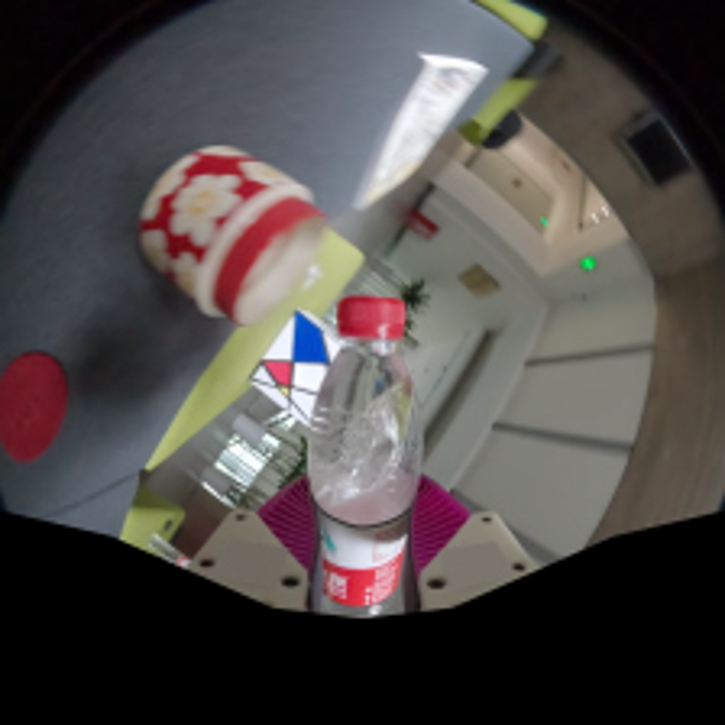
Prompt: Which of the two, pixel x=584, y=270 or pixel x=435, y=441, is further from the camera?
Response: pixel x=435, y=441

Prompt: Okay, pixel x=179, y=182 versus pixel x=542, y=247: which one's closer to the camera?
Response: pixel x=179, y=182

Prompt: What's the depth to pixel x=558, y=409 (feet)? Just the number.
Response: 9.6

Prompt: So how far away from us is pixel x=513, y=425 in this picture (feet)? Just the number.
Response: 11.7

